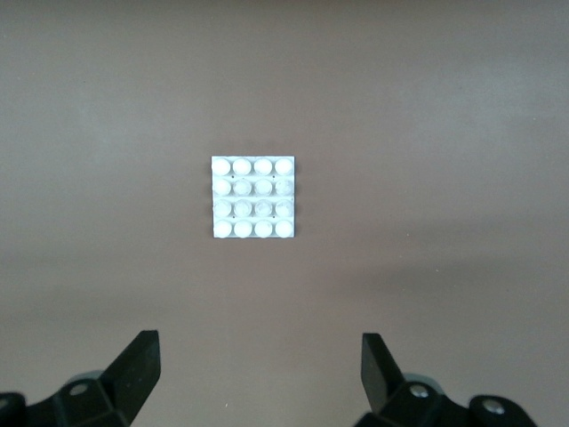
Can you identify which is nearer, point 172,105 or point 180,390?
point 172,105

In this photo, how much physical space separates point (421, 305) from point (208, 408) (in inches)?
16.20

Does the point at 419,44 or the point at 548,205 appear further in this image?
the point at 548,205

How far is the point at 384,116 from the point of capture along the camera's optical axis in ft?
1.738

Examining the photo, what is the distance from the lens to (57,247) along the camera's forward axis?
55.2cm

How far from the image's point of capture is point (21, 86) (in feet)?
1.686

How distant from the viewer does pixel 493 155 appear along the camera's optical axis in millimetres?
541

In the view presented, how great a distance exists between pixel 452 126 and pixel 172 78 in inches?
17.19

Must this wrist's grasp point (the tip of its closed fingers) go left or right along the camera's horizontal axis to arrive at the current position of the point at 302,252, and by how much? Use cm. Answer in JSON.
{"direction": "right", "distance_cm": 3.7}

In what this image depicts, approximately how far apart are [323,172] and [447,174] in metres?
0.199

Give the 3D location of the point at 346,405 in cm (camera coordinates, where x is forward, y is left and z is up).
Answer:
(60.3, -10.5, -33.6)

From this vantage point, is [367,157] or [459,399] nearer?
[367,157]

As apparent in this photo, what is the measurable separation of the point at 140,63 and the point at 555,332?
2.653 feet

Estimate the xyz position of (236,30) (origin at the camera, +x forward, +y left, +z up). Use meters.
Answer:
(0.507, 0.074, 0.273)

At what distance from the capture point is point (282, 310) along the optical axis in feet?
1.886

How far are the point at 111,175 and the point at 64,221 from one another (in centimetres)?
10.8

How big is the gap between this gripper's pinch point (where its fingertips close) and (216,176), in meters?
0.398

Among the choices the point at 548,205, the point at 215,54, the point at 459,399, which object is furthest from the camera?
the point at 459,399

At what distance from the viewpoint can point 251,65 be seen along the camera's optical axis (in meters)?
0.515

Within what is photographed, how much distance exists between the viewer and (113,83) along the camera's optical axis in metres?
0.516

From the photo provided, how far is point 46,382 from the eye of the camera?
58.8 centimetres

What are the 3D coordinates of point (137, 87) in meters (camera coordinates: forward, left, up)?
(0.517, 0.226, 0.193)

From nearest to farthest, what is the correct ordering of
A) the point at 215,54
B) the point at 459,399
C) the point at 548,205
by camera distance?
the point at 215,54, the point at 548,205, the point at 459,399

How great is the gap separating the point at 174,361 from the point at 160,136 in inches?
14.82

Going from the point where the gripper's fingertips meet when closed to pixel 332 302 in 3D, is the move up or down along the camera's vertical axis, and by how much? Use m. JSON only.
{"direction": "down", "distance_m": 0.086}

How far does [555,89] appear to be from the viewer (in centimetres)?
52.7

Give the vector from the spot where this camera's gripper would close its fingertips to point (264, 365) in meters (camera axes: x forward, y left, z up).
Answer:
(0.426, 0.028, -0.199)
